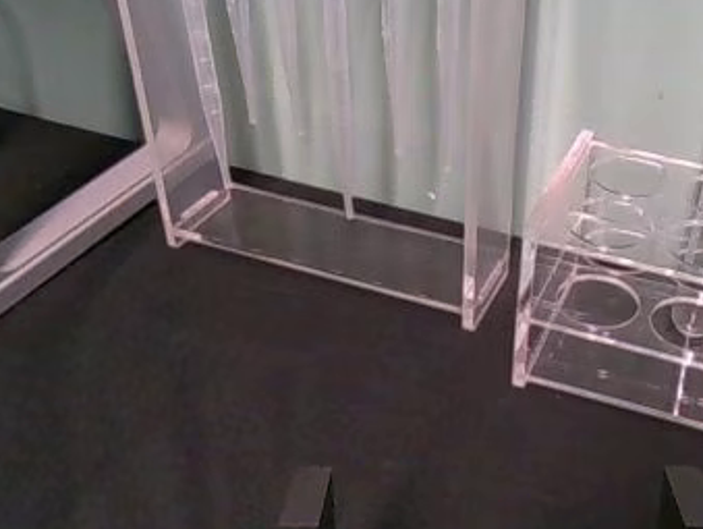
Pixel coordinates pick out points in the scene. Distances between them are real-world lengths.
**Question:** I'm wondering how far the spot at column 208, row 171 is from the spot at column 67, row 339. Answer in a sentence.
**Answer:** The distance of the spot at column 67, row 339 from the spot at column 208, row 171 is about 0.104 meters.

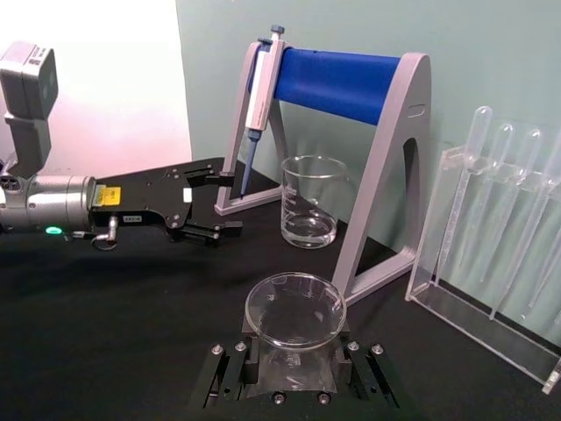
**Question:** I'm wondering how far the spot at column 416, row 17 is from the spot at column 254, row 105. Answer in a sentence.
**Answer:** The distance of the spot at column 254, row 105 from the spot at column 416, row 17 is about 0.224 meters.

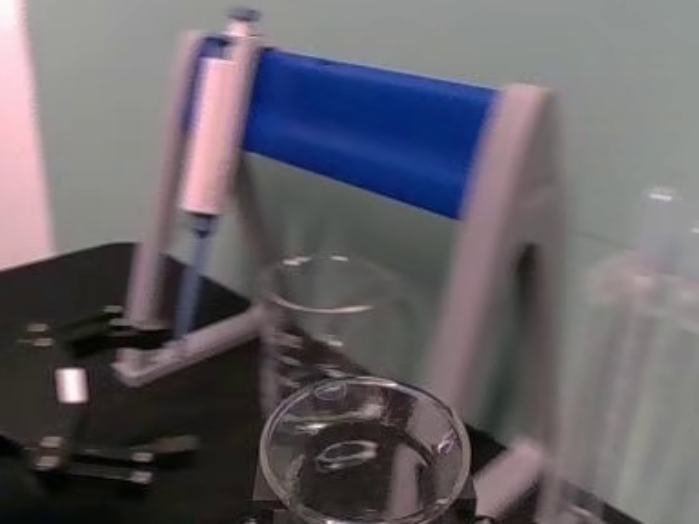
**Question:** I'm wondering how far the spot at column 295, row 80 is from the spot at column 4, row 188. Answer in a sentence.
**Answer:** The distance of the spot at column 4, row 188 from the spot at column 295, row 80 is about 0.701 meters.

